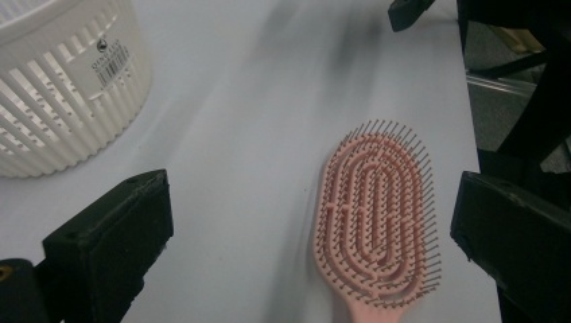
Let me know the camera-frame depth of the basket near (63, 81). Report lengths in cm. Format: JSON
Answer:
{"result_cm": 15.9}
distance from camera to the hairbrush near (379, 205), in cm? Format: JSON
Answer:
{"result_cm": 19.3}
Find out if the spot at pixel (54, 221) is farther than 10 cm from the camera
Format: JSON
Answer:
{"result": true}
